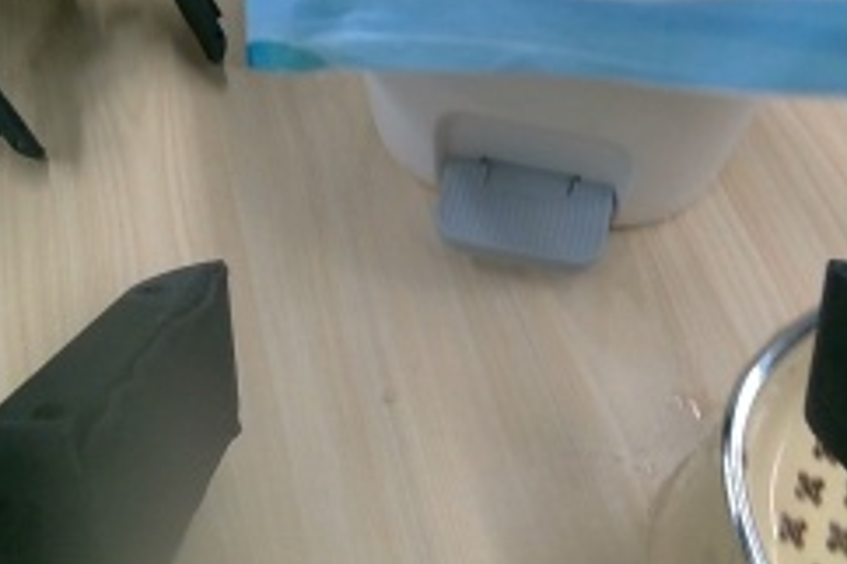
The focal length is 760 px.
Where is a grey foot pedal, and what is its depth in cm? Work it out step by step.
Location: (523, 211)
Edge pixels: (441, 199), (606, 229)
Size in the image = √((606 − 441)² + (229 − 199)²) = 168 px
Physical size ≈ 6.6 cm
Distance = focal length × physical size / size in the image = 760 × 6.6 / 168 = 29.9 cm
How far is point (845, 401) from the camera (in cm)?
9.1
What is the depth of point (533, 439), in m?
0.288
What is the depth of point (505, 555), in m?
0.270
